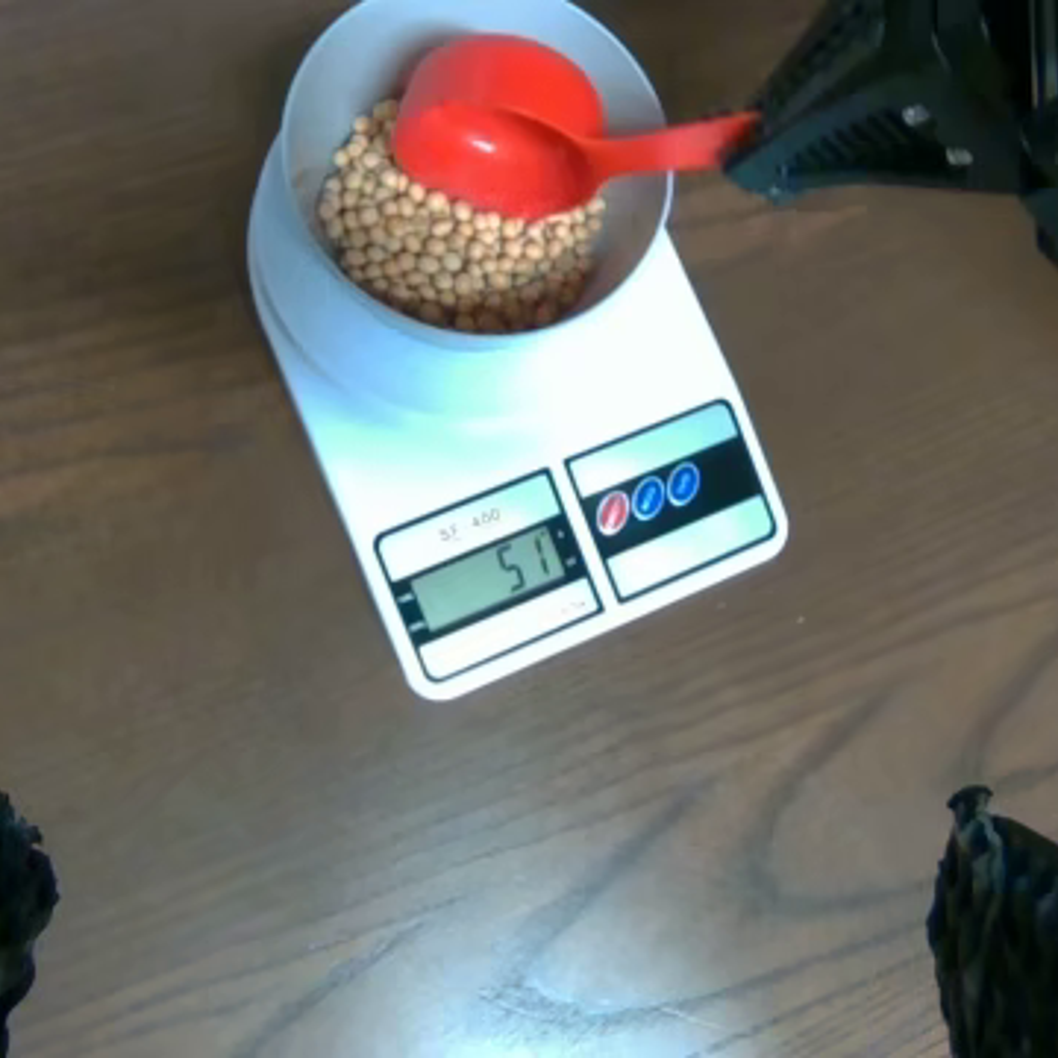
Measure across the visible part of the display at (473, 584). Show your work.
Actual size ≈ 5.2 cm
Edges: (422, 606), (557, 550)
Size in the image = √((557 - 422)² + (606 - 550)²) = 146 px
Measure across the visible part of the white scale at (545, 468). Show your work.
Actual size ≈ 15.1 cm
Edges: (313, 444), (693, 292)
Size in the image = √((693 - 313)² + (444 - 292)²) = 409 px
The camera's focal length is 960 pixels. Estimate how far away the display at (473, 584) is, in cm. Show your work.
Depth = focal length × actual size / size in the image = 960 × 5.2 / 146 = 34.2 cm
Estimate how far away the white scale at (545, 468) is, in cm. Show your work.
Depth = focal length × actual size / size in the image = 960 × 15.1 / 409 = 35.4 cm
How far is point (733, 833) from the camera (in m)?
0.353
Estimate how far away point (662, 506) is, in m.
0.348
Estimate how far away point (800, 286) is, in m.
0.390
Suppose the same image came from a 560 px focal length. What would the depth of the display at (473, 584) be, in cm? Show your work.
Depth = focal length × actual size / size in the image = 560 × 5.2 / 146 = 19.9 cm
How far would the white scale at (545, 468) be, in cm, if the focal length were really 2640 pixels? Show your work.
Depth = focal length × actual size / size in the image = 2640 × 15.1 / 409 = 97.5 cm
